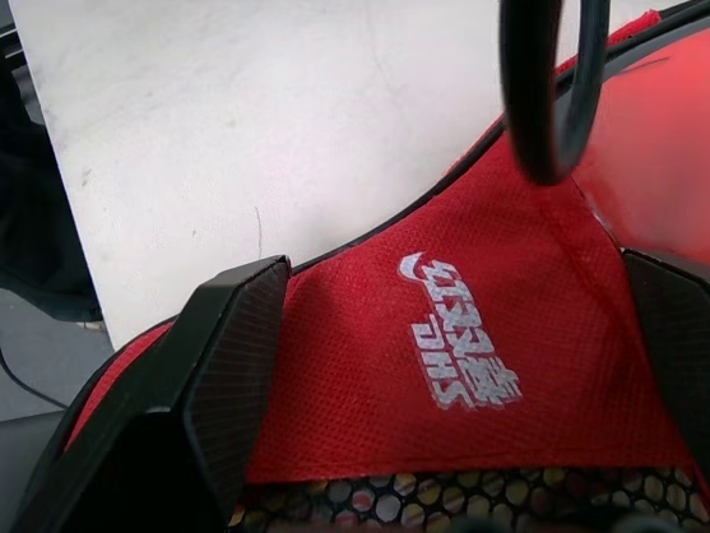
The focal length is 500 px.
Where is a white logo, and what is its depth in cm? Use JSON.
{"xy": [463, 367], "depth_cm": 9.0}
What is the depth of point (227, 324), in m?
0.071
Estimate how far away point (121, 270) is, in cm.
13.6
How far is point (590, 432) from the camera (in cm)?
8.5
